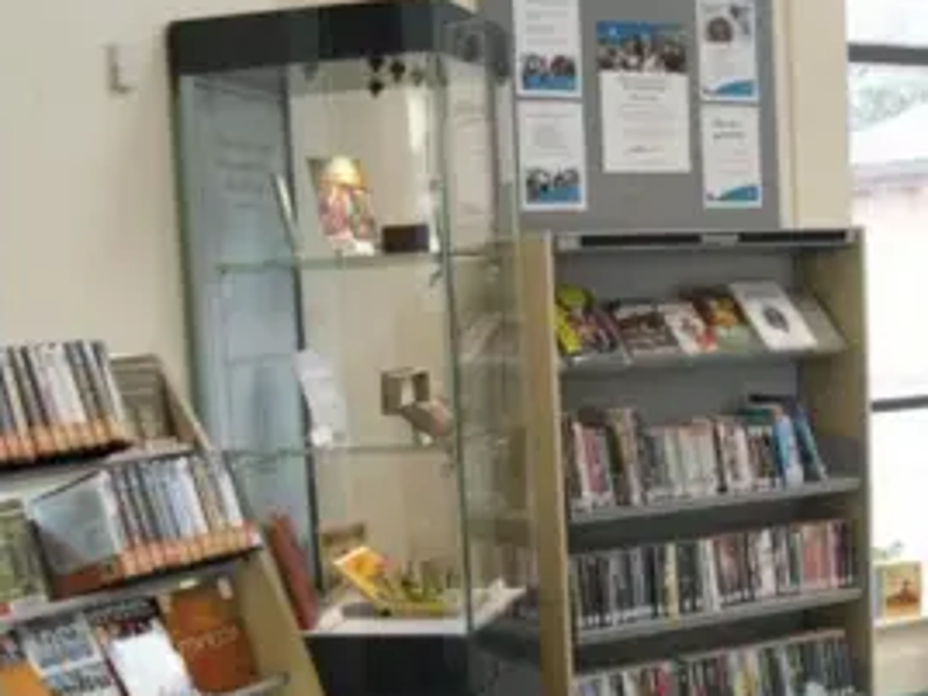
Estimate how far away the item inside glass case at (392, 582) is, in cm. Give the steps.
Edge pixels: (337, 555), (444, 615)
True size ≈ 31.1 cm
Apparent size = √((444 − 337)² + (615 − 555)²) = 123 px
Focal length ≈ 1530 px
Distance = focal length × true size / apparent size = 1530 × 31.1 / 123 = 386.9 cm
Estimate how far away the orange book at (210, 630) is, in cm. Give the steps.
Edge pixels: (192, 585), (230, 691)
True size ≈ 24.3 cm
Apparent size = √((230 − 192)² + (691 − 585)²) = 113 px
Distance = focal length × true size / apparent size = 1530 × 24.3 / 113 = 329.0 cm
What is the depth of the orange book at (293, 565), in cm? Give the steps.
Edge pixels: (272, 516), (314, 626)
True size ≈ 28.9 cm
Apparent size = √((314 − 272)² + (626 − 516)²) = 118 px
Distance = focal length × true size / apparent size = 1530 × 28.9 / 118 = 374.7 cm
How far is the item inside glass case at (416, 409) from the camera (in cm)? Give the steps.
Edge pixels: (380, 408), (450, 408)
True size ≈ 17.7 cm
Apparent size = 450 − 380 = 70 px
Distance = focal length × true size / apparent size = 1530 × 17.7 / 70 = 386.9 cm
